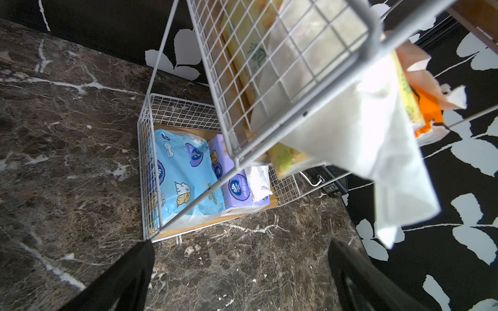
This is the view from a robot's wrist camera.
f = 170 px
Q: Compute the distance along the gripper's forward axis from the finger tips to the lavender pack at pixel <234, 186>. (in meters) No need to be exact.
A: 0.18
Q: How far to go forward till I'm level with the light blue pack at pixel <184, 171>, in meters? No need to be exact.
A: 0.16
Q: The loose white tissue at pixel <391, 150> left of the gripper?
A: no
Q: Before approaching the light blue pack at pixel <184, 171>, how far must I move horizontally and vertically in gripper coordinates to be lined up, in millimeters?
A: left: 92, then down: 59
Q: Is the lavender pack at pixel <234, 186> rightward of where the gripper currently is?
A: no
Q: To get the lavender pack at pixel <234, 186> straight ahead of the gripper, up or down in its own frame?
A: down
